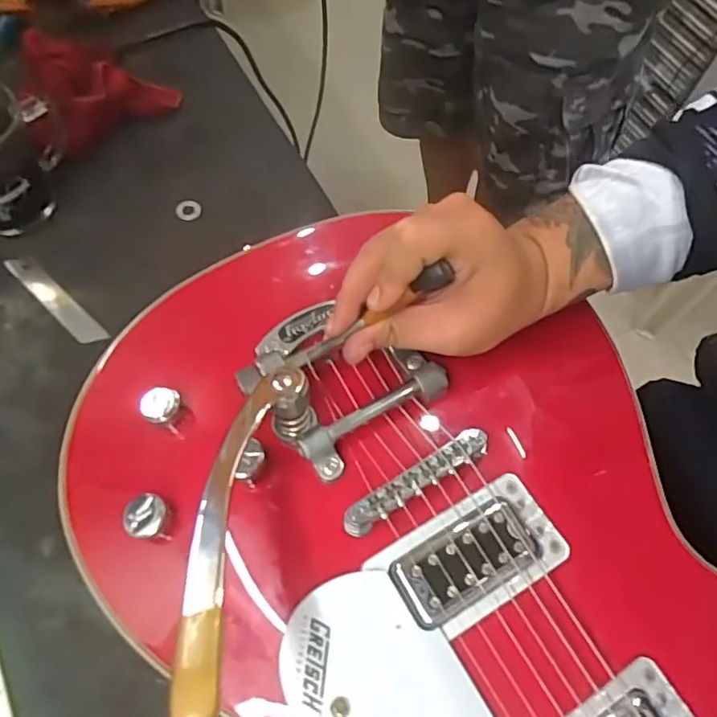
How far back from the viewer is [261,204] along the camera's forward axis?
464 millimetres

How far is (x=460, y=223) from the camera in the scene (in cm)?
27.0

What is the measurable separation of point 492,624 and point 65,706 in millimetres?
238

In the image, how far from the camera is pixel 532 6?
62.6cm

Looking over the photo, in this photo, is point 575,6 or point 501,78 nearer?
point 575,6

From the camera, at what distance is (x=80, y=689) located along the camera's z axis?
315mm

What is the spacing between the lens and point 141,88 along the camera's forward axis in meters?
0.491

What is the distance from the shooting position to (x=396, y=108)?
0.915 m

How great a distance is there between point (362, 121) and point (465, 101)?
2.768ft

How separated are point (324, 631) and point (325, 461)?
79mm

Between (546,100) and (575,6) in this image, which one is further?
(546,100)

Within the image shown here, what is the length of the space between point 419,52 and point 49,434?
2.348 ft

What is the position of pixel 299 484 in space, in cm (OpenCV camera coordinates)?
(-3.1, 6.7, 30.1)

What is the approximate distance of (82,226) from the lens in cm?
45.1

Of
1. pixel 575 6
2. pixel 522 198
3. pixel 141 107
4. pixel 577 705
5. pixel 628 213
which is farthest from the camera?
pixel 522 198

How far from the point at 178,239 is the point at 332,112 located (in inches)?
53.37

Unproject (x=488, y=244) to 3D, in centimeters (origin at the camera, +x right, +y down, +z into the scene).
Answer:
(6.3, -5.5, 27.5)

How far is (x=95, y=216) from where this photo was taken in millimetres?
456

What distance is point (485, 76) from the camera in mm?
741

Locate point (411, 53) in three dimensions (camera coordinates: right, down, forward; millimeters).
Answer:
(76, -439, 817)

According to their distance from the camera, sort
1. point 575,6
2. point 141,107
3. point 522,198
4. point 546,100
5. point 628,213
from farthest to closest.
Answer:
point 522,198
point 546,100
point 575,6
point 141,107
point 628,213

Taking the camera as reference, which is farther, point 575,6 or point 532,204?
point 532,204

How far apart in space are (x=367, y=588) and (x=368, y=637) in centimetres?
2.0
